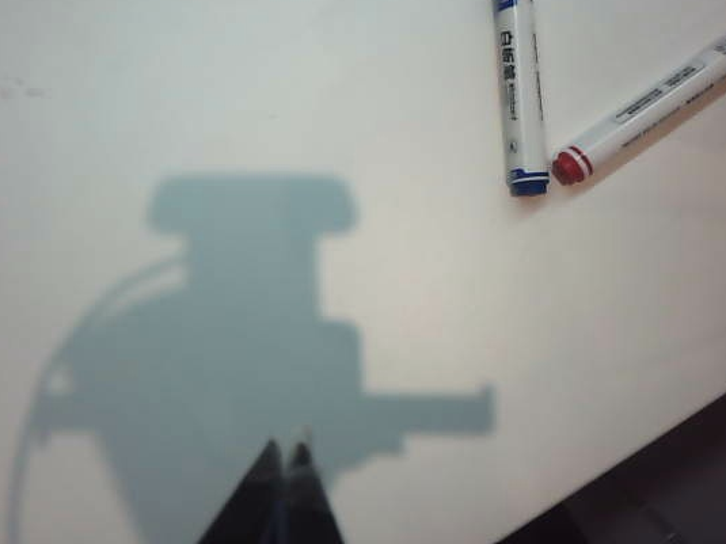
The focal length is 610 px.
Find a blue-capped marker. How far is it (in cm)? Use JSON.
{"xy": [513, 0], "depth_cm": 26.4}
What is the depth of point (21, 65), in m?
0.284
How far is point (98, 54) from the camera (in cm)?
28.3
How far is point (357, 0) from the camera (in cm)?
28.0
